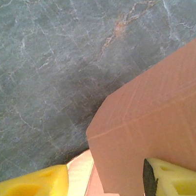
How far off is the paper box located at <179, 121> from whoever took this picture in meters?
Approximately 0.075 metres
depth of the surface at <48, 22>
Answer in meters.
Approximately 0.139 metres
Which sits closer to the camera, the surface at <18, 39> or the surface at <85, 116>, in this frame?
The surface at <18, 39>
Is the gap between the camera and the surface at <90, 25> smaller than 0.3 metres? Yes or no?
Yes
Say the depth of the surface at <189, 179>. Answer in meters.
Approximately 0.068 metres
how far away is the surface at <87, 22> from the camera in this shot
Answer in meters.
Approximately 0.152 metres
